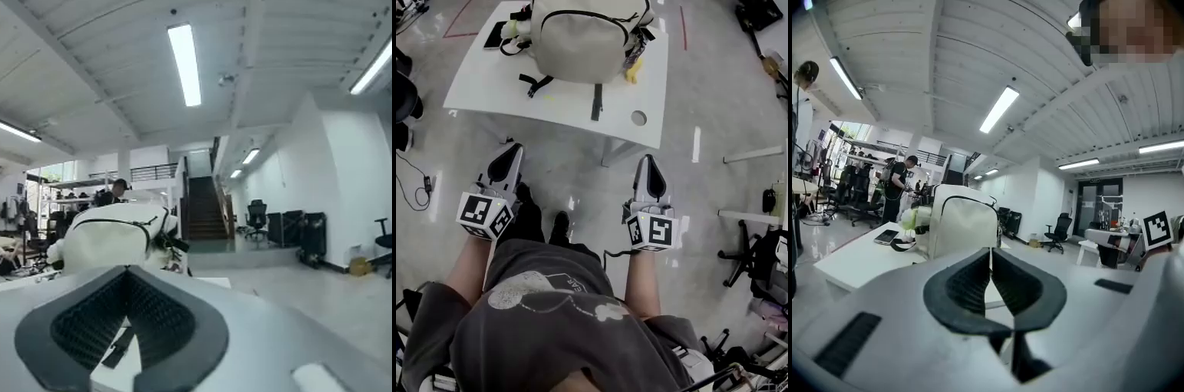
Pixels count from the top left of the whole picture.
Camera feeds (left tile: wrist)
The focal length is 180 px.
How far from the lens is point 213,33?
4.984ft

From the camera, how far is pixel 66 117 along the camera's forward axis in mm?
2242

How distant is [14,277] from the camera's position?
160.7 centimetres

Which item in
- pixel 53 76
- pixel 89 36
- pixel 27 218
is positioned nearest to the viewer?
pixel 89 36

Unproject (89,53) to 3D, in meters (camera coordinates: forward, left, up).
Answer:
(1.320, 1.051, 1.623)

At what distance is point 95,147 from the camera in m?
3.555

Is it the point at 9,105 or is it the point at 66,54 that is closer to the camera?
the point at 66,54

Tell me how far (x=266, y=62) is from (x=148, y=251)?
2.753 m

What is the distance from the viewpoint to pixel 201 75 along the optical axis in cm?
217.3

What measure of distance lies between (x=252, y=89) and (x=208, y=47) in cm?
115.0

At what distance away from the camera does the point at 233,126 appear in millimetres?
3466

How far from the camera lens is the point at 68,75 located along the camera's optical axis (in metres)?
1.489

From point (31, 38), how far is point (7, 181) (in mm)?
4814

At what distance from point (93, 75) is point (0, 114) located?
1.937 metres

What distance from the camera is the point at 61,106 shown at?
1.998 meters

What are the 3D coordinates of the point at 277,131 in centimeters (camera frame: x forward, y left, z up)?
(403.5, -193.8, 142.0)

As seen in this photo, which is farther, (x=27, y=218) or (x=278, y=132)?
(x=278, y=132)

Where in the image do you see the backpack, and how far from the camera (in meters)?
[108, 233], 0.422 meters
